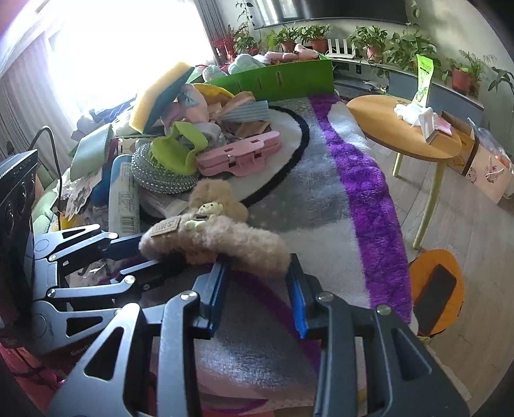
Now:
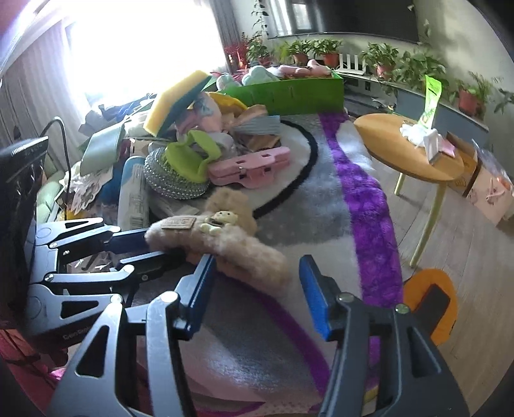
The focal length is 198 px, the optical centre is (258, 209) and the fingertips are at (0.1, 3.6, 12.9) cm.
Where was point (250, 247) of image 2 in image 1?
[237, 233]
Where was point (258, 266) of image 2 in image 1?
[249, 252]
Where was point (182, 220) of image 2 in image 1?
[168, 223]
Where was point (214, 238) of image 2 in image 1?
[200, 234]
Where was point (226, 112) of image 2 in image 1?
[212, 102]
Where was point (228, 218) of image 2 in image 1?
[212, 210]
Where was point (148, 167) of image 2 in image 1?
[134, 164]
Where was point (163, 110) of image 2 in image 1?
[147, 105]
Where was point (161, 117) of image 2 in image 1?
[145, 113]
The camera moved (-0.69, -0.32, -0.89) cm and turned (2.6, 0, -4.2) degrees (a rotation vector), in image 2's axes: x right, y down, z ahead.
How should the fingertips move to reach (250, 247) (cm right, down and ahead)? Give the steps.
Match in image 1: (237, 233)
Lens distortion: small
Without the rotation = (237, 233) rotated by (-2.6, 0, 4.2) degrees = (235, 241)
Shift in x = 235 - 250 = -15 px
Pixels from centre = 235 - 258 = -23 px
Depth = (focal length * move right - pixels from centre * move ahead) / shift = (198 * (-0.69) - (-23) * (-0.89)) / (-15) = (-136.62 - 20.47) / (-15) = -157.09 / (-15) = 10.5 cm
Right of the camera = (x - centre x) * depth / focal length = (250 - 258) * 10.5 / 198 = -0.4 cm
Down from the camera = (y - centre y) * depth / focal length = (247 - 209) * 10.5 / 198 = 2.0 cm
From the fingertips = (right, down, depth) - fingertips = (-0.4, 2.0, 10.5) - (0.1, 3.6, 12.9) = (-0.5, -1.6, -2.4) cm
Is that point where the fingertips would close? no
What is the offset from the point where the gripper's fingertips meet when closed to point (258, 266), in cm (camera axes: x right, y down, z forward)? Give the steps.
Match in image 1: (249, 252)
Lens distortion: small
Without the rotation = (249, 252) rotated by (-2.6, 0, 4.2) degrees = (245, 261)
Shift in x = 245 - 258 = -13 px
Pixels from centre = 245 - 258 = -13 px
Depth = (focal length * move right - pixels from centre * move ahead) / shift = (198 * (-0.69) - (-13) * (-0.89)) / (-13) = (-136.62 - 11.57) / (-13) = -148.19 / (-13) = 11.4 cm
Right of the camera ~ 0.0 cm
Down from the camera ~ 3.5 cm
From the fingertips = (right, down, depth) - fingertips = (0.0, 3.5, 11.4) - (0.1, 3.6, 12.9) = (-0.1, -0.1, -1.5) cm
Is that point where the fingertips would close? yes
